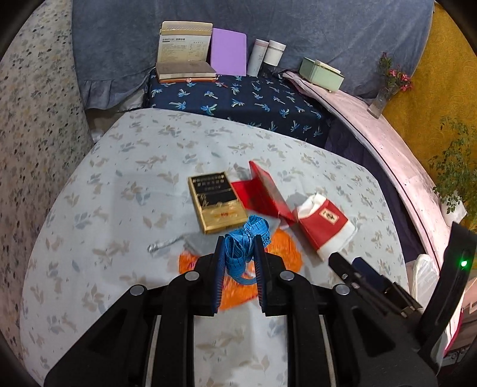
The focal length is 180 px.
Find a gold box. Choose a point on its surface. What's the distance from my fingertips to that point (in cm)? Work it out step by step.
Where the fingertips would meet: at (239, 241), depth ≈ 13.1 cm
Gold box: at (216, 205), depth ≈ 22.3 cm
Forward = object depth - fingertip depth = 22.3 - 13.1 = 9.2 cm
Right of the fingertips ≈ -2.8 cm
Down from the fingertips ≈ -1.9 cm
Straight-line distance = √(forward² + right² + down²) = √(9.2² + (-2.8)² + (-1.9)²) = 9.8 cm
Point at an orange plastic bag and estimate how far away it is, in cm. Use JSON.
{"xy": [286, 250], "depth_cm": 20.5}
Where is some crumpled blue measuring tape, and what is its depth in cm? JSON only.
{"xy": [245, 242], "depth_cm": 11.8}
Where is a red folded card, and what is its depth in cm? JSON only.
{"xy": [262, 196], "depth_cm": 23.9}
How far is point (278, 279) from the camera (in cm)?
7.4
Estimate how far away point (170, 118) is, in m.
0.350
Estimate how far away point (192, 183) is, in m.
0.244
